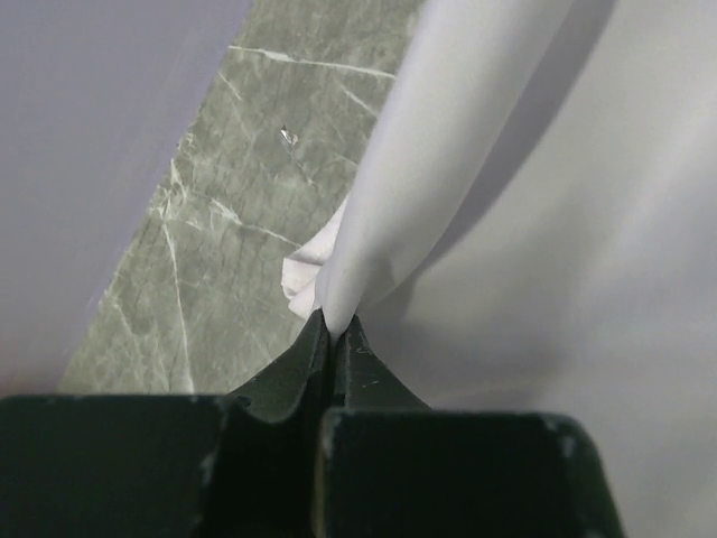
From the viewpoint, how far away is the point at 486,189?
0.17m

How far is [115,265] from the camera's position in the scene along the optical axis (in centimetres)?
31.4

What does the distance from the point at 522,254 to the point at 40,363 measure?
0.34 m

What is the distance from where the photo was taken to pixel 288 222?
0.790 feet

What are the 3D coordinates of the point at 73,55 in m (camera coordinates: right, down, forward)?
(-0.156, -0.119, 0.239)

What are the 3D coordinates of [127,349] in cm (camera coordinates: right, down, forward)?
(-15.6, 5.2, 29.5)

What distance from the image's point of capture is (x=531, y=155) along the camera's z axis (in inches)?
6.66

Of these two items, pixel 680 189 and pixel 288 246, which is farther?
pixel 288 246

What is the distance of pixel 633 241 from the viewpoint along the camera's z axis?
0.512ft

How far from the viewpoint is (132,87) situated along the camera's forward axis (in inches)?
10.52

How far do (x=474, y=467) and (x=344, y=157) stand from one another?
0.21 meters

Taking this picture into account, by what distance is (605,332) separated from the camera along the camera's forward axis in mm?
157

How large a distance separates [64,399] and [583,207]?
0.17 metres

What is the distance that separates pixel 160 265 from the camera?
11.42 inches

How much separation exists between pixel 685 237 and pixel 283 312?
0.18 metres

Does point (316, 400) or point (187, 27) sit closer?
point (316, 400)

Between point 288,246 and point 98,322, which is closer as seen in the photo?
point 288,246
